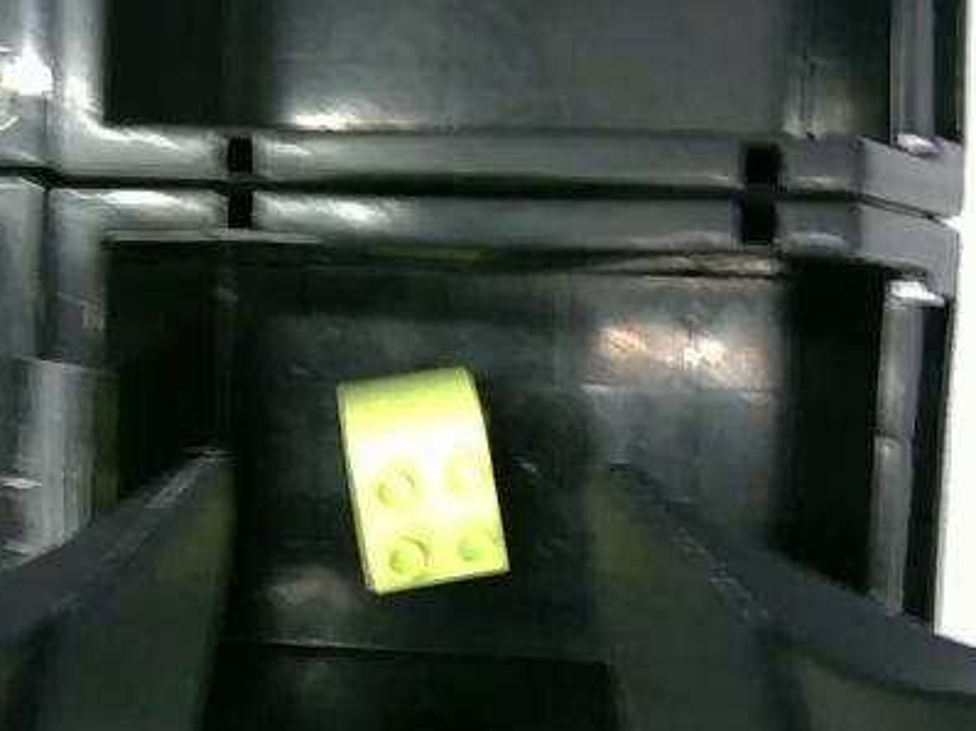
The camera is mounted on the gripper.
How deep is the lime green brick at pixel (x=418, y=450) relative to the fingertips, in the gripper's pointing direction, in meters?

I'd say 0.044m.

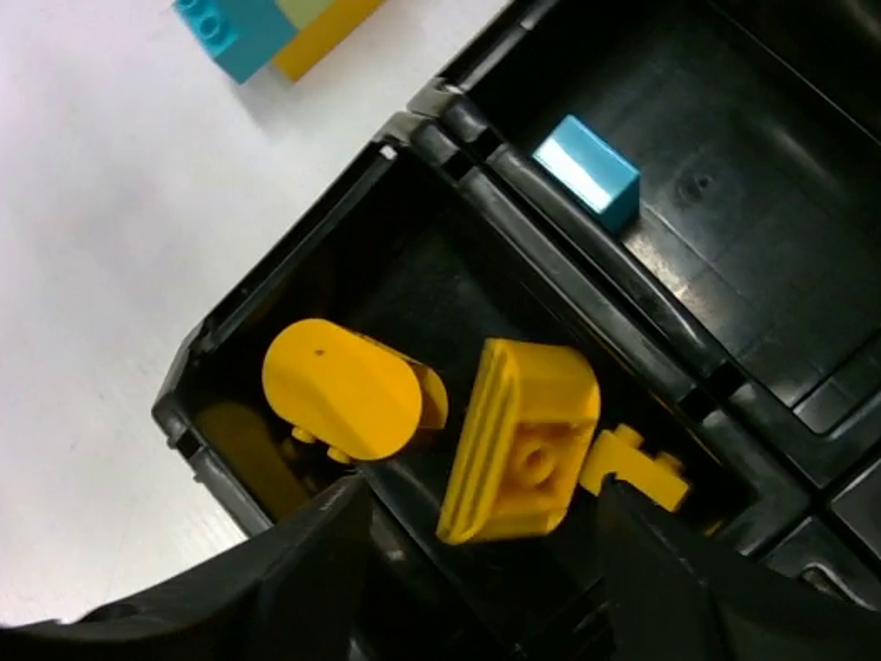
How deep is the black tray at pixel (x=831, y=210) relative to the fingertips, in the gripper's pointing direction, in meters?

I'd say 0.117m.

